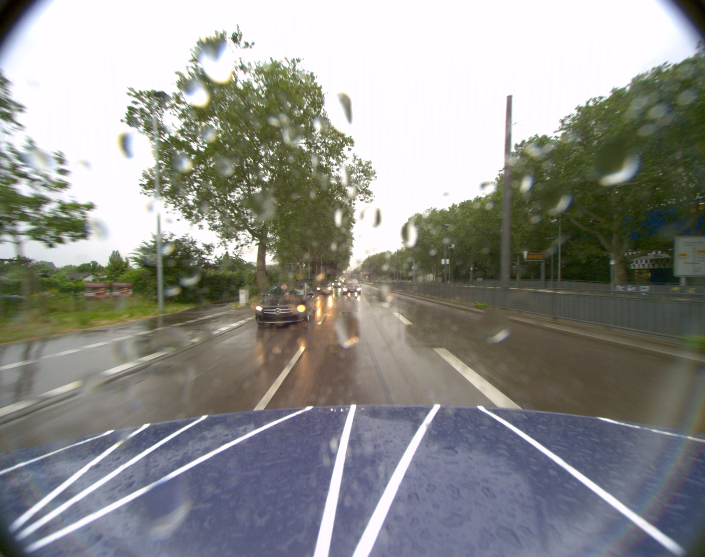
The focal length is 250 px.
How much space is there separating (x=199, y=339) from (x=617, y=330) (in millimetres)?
10596

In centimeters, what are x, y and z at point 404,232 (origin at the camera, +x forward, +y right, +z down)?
(7172, 1458, -1423)

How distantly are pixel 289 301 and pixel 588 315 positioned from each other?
8.57 meters

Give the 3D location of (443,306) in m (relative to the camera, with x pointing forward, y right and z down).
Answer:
(13.53, 4.87, 1.37)

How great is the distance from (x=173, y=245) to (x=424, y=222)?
68.5 metres

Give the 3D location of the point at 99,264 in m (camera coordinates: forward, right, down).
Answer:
(51.13, -52.53, -3.48)

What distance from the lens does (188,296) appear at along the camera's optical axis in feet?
59.8

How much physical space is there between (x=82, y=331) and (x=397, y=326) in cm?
1016

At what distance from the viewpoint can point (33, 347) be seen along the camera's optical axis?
644cm

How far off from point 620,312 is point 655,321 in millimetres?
629

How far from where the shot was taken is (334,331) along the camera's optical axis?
26.2ft

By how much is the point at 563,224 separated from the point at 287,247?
41.5 meters

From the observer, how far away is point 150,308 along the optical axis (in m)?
14.3

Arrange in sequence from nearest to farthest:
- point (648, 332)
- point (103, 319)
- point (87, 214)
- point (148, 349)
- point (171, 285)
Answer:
point (648, 332) → point (148, 349) → point (87, 214) → point (103, 319) → point (171, 285)

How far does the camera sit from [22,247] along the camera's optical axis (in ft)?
25.1

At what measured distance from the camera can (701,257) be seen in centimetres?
1969

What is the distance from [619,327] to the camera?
5.66 metres

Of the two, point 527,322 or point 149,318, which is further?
point 149,318

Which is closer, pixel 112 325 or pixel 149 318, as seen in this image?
pixel 112 325

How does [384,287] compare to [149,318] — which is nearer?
[149,318]

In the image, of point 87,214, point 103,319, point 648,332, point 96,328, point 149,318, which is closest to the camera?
point 648,332

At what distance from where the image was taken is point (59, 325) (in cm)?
783

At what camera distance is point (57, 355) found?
5.51 m
